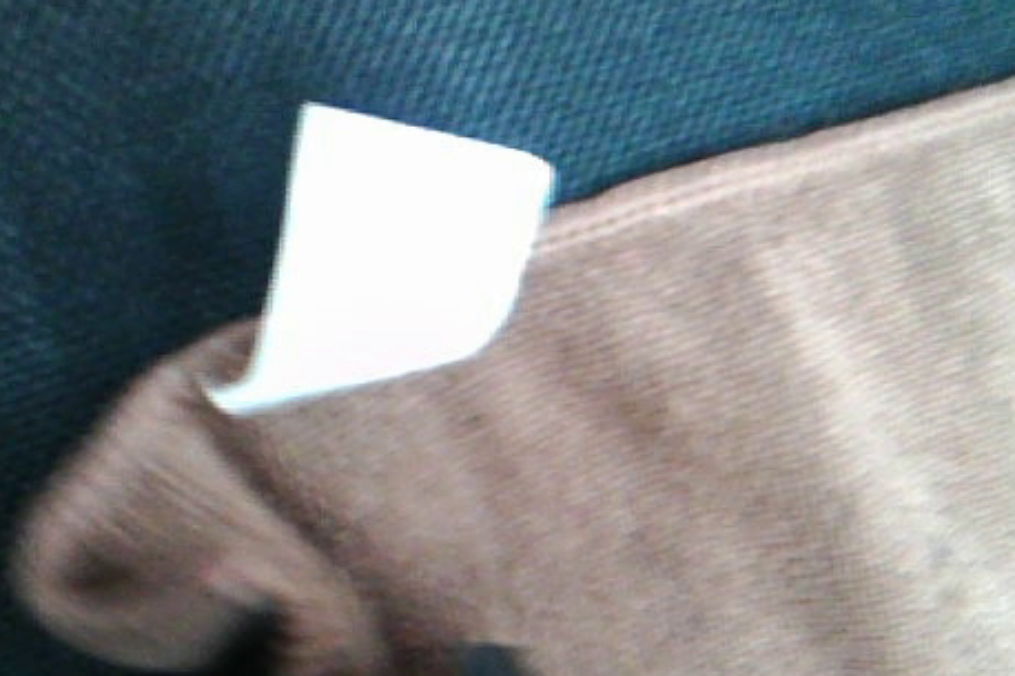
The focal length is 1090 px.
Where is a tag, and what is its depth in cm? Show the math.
Pixel: (382, 258)
Edges: (275, 249), (504, 324)
Size in the image = sqrt((504 - 275)^2 + (324 - 249)^2) = 241 px
Physical size: about 2.7 cm
Distance = focal length * physical size / size in the image = 1090 * 2.7 / 241 = 12.2 cm
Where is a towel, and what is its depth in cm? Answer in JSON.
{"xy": [770, 515], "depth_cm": 13.1}
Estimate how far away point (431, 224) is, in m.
0.114
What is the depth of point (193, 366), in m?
0.107
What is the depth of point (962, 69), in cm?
13.5
